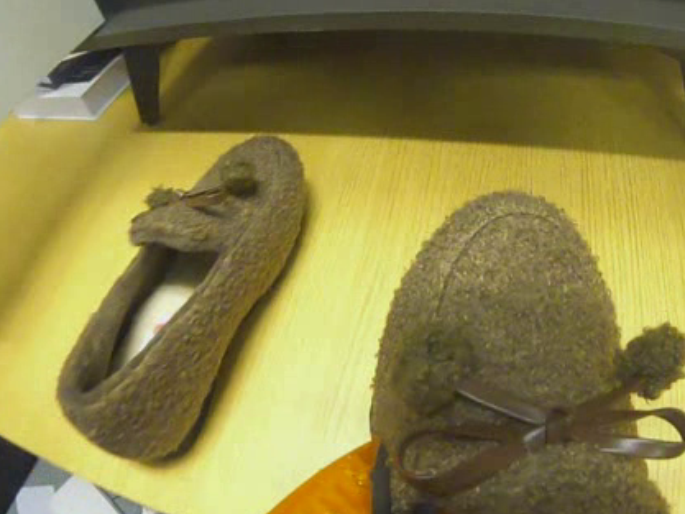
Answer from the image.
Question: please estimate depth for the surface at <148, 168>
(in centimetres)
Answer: 41.3 cm

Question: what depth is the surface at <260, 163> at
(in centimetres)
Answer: 31.3 cm

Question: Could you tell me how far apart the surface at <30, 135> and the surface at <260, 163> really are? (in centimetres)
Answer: 35.8 cm

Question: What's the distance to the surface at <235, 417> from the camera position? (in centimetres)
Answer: 27.4 cm

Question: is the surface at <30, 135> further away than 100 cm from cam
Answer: no

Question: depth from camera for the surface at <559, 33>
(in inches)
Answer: 9.9 in

